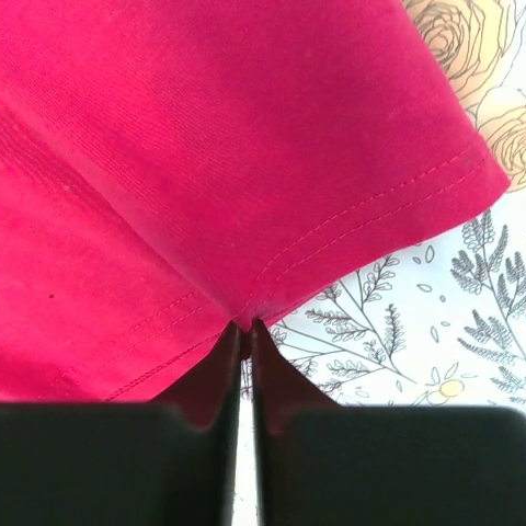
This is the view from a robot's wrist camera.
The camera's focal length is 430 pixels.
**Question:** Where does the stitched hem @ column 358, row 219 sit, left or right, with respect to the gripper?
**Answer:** Right.

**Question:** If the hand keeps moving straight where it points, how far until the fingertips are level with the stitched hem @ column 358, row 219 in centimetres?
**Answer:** 1.9 cm.

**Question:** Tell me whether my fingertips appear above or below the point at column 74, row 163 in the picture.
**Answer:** Below.

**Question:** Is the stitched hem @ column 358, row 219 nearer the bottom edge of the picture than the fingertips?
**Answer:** No.

